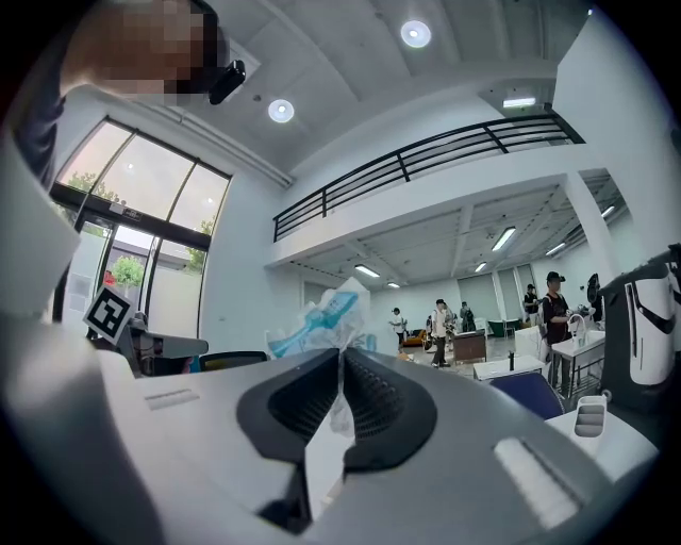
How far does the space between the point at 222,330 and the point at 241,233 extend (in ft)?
6.397

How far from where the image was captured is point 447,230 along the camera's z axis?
100.90 inches

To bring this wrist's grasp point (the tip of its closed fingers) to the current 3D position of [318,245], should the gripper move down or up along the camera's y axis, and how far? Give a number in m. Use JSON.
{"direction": "up", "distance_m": 0.455}

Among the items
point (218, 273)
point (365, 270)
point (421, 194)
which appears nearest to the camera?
point (421, 194)

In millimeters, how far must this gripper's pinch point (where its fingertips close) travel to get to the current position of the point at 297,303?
4001

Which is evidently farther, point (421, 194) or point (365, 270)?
point (365, 270)

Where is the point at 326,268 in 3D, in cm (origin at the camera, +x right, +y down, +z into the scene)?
(-48.0, -3.8, 455.3)

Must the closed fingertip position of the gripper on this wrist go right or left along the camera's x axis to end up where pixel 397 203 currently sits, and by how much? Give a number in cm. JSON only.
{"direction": "right", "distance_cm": 68.9}

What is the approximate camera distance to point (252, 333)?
2766 mm

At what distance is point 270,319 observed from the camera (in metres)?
3.158

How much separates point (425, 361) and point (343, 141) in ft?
18.592

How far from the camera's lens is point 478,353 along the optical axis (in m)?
2.729

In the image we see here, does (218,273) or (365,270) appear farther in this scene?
(365,270)

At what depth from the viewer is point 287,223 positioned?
339.6cm

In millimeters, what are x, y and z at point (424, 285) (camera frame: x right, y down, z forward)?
(2970, 576, 5487)

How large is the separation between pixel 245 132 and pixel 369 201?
13.155 ft

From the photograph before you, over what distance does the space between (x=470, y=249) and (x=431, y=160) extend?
2.612 metres

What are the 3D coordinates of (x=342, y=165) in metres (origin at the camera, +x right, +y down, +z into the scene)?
(-0.017, -2.145, 2.945)

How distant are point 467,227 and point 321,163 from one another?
10.798ft

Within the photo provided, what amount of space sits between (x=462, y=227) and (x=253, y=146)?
5.037 metres

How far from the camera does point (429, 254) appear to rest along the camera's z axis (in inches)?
142.40

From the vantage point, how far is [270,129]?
3.121 m

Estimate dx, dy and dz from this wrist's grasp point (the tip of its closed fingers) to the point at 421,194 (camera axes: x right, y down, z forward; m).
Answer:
(0.951, -0.961, 1.593)

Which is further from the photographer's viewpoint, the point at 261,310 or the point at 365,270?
the point at 365,270

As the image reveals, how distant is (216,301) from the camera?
2391mm

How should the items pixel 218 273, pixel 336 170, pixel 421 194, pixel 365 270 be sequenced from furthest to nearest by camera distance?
pixel 365 270 → pixel 336 170 → pixel 218 273 → pixel 421 194

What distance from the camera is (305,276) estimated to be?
4.289 meters
